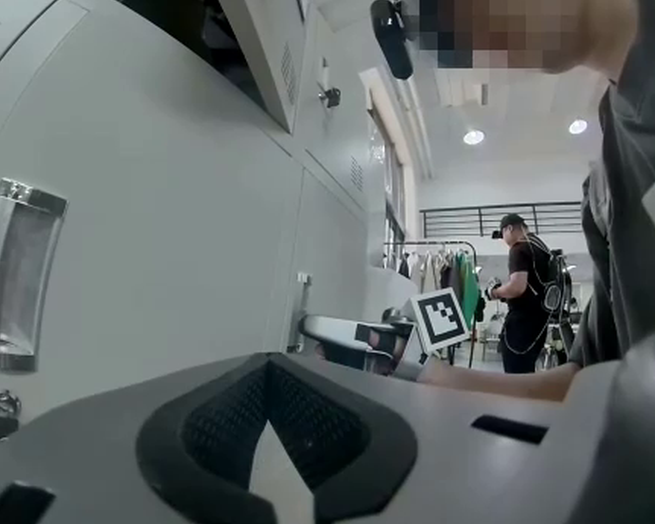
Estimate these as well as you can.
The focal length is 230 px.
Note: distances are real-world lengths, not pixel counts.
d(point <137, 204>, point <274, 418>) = 6.1 inches.
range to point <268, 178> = 9.4 inches.
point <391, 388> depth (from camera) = 3.3 inches.
